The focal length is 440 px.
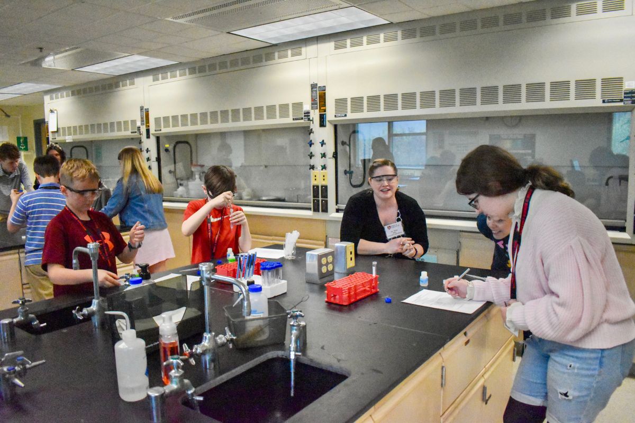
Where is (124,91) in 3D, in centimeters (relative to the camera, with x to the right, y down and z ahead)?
(-247, -153, 567)

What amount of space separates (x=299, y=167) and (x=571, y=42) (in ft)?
8.65

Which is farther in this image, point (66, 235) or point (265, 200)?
point (265, 200)

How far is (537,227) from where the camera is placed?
134cm

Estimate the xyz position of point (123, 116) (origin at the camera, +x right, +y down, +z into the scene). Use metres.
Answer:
(-2.50, -1.23, 5.71)

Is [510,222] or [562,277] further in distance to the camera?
[510,222]

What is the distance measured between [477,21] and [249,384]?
309 centimetres

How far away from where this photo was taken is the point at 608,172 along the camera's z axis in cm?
326

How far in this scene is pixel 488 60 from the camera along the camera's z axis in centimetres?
329

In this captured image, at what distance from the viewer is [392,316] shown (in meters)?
1.67

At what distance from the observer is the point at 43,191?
276cm

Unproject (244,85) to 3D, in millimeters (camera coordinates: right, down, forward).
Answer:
(-748, -1298, 4570)

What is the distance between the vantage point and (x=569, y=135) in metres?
3.37

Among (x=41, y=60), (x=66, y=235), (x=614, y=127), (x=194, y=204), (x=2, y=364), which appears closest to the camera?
(x=2, y=364)

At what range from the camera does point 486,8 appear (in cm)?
323

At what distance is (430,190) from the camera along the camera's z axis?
397 centimetres

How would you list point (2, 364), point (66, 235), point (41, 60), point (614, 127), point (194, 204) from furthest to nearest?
point (41, 60) > point (614, 127) > point (194, 204) > point (66, 235) > point (2, 364)

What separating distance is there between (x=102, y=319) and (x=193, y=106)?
3.81 meters

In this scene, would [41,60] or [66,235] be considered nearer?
[66,235]

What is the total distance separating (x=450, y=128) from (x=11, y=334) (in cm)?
339

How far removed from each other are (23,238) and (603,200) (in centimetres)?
438

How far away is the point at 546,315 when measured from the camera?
1.30 metres

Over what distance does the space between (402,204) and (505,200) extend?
1252 mm
